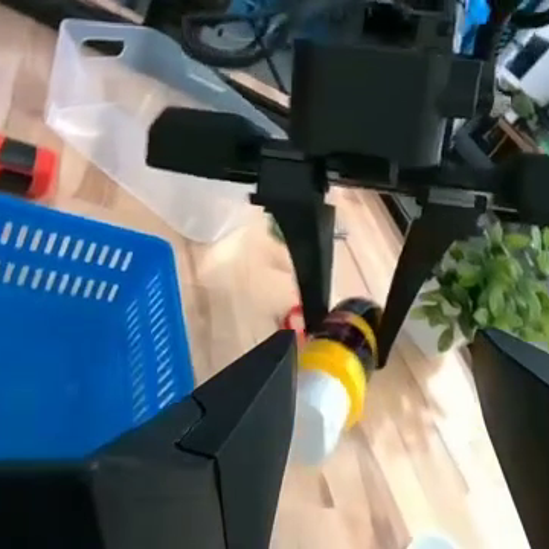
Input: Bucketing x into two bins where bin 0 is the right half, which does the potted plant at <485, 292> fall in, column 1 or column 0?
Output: Column 0
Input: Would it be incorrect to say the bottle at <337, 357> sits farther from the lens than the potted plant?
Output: Yes
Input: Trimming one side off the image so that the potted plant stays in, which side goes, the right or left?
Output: Left
